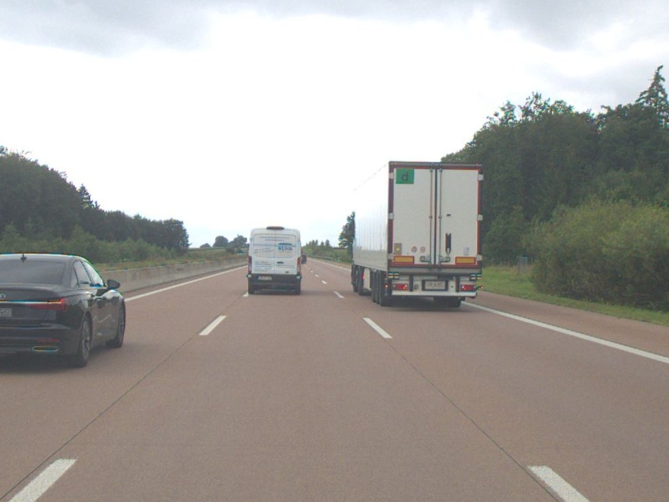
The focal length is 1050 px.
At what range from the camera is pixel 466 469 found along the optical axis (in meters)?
7.66

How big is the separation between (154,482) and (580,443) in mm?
3699

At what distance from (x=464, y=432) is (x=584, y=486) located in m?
2.26

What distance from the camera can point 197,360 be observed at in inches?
591

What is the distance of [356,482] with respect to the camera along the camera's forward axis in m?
7.25

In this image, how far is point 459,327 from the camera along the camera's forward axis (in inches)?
885

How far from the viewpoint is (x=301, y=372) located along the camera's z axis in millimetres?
13738

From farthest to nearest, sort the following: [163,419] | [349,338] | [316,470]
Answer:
[349,338], [163,419], [316,470]

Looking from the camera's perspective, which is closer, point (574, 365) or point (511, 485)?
point (511, 485)

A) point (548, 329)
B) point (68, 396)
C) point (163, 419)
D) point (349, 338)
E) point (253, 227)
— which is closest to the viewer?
point (163, 419)

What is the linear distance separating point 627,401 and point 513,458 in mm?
3674

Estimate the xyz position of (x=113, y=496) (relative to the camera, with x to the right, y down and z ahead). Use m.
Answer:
(-1.40, 1.48, 6.64)

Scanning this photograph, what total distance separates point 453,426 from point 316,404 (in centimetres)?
175

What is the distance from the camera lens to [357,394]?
38.1 ft

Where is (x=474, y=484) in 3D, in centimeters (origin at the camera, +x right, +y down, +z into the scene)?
(93, 149, 706)

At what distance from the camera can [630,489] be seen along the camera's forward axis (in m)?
7.03

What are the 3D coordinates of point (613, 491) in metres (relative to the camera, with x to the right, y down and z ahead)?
(1.84, 1.52, 6.97)

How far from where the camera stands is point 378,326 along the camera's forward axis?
2244 cm

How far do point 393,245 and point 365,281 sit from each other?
1074 cm

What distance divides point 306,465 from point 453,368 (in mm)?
6987

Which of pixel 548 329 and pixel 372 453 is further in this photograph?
pixel 548 329

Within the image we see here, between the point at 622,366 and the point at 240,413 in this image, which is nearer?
the point at 240,413

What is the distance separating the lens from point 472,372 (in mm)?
13915
